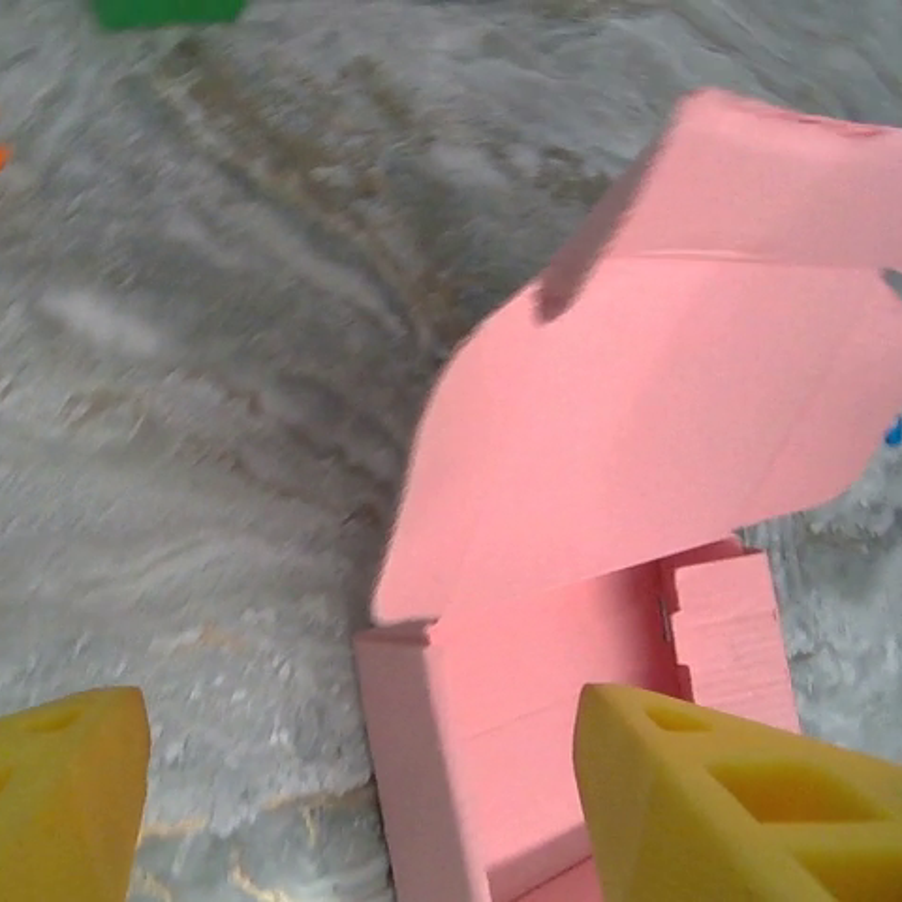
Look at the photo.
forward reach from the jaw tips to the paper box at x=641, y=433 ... 11.2 cm.
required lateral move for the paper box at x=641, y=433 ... Right.
